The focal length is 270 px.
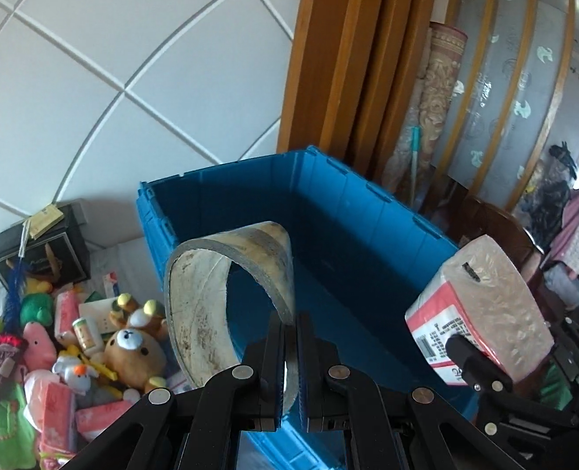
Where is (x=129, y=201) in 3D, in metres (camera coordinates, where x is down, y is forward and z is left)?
(-0.101, 0.683, 0.462)

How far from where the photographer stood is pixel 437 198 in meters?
1.411

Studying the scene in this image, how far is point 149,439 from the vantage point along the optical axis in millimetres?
45

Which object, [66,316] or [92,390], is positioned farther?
[66,316]

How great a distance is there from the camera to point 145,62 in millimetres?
487

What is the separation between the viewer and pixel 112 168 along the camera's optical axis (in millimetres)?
597

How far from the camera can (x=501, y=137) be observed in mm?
957

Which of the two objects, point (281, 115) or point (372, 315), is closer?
point (372, 315)

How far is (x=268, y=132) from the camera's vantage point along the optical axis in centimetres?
82.9

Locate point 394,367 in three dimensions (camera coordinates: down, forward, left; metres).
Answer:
(0.303, 0.535, -0.244)

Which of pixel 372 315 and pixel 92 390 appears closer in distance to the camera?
pixel 92 390

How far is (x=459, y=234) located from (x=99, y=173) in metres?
1.316

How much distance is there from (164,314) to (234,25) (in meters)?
0.714

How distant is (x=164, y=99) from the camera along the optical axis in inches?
22.83

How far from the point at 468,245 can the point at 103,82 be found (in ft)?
2.407

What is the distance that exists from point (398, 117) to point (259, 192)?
0.656 metres

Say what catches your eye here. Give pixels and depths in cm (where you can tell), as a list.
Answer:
- bear plush [134,351]: 37.9 cm
- blue plastic bin [384,221]: 51.4 cm
- black box [41,251]
- big beige tape roll [230,299]

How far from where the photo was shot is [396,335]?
54.3cm
